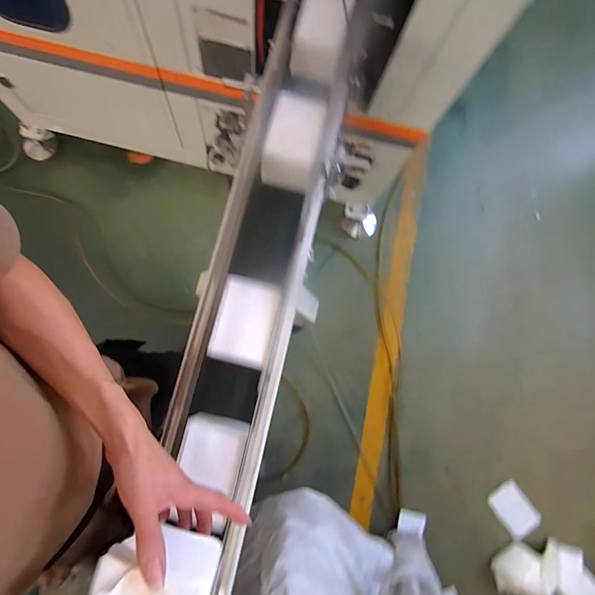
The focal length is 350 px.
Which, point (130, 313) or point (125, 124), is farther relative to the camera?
point (130, 313)

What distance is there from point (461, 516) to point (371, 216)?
1213 mm

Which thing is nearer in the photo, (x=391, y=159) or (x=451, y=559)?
(x=391, y=159)

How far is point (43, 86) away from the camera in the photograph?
42.86 inches

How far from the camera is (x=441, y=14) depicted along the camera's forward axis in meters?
0.71

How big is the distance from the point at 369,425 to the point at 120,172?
1.50 meters

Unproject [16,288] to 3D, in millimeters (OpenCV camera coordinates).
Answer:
(-272, -8, 313)

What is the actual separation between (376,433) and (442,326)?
56.1cm

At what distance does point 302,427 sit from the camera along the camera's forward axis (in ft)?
4.52

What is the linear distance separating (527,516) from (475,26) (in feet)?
4.91

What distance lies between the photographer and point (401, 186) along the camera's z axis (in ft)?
5.00

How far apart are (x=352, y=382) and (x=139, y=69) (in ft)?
4.18

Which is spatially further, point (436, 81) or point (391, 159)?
point (391, 159)

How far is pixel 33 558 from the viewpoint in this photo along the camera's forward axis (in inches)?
13.53

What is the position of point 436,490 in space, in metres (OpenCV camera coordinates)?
(0.505, 0.719, 1.377)

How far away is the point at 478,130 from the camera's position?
1630 millimetres

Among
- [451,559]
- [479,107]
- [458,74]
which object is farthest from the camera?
[479,107]

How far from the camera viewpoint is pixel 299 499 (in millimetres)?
1052

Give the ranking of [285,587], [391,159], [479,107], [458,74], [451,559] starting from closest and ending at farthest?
1. [285,587]
2. [458,74]
3. [391,159]
4. [451,559]
5. [479,107]

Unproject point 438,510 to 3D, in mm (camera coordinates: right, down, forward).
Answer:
(506, 784, 1364)

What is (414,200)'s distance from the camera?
1551mm

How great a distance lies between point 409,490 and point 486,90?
5.694 ft

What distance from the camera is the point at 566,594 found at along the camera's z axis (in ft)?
4.53
